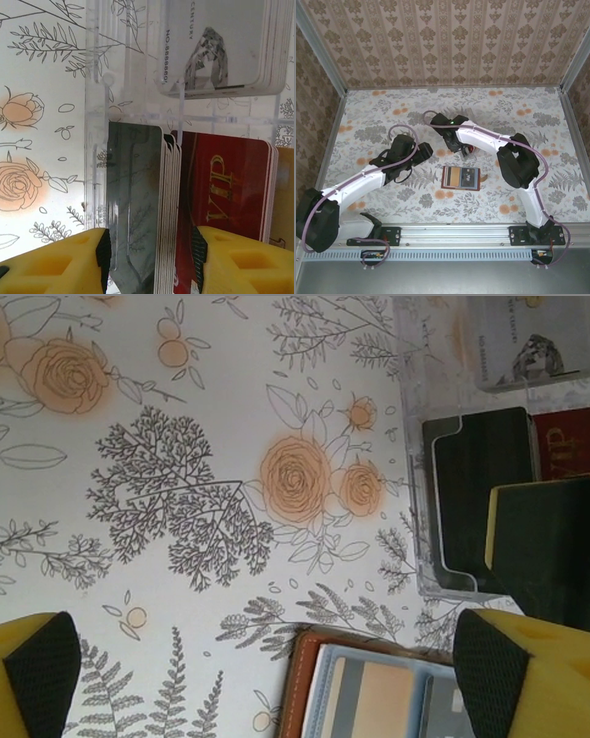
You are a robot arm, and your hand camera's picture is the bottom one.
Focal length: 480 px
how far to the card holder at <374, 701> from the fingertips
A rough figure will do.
156 mm

